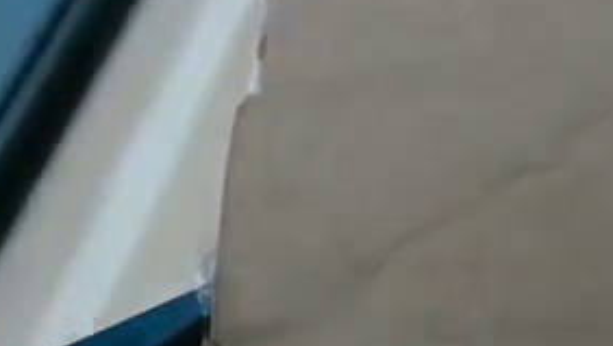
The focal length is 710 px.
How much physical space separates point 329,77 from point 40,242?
0.218 m

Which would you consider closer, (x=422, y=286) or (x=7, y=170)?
(x=422, y=286)

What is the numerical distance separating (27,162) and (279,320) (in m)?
0.238

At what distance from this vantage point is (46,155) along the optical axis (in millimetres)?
298

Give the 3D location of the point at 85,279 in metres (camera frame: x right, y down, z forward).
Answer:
(-0.074, 0.037, 0.266)

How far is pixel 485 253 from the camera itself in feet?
0.245

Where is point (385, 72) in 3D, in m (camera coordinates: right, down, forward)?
(0.010, -0.012, 0.087)

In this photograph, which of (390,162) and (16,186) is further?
(16,186)

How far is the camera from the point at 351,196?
0.082 metres

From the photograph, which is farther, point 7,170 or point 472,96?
point 7,170

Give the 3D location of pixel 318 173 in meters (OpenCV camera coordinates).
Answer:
(0.002, 0.000, 0.084)

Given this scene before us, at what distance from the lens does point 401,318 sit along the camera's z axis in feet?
0.245

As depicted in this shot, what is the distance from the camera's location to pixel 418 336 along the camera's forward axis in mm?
73

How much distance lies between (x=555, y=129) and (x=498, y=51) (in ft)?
0.042

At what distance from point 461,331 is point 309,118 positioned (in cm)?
3.2

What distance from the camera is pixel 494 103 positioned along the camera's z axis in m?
0.082

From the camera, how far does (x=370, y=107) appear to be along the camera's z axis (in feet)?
0.281

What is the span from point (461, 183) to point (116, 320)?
0.647 feet

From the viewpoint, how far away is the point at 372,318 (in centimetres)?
7.5

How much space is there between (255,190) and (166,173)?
7.70 inches

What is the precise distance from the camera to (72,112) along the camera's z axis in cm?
30.4
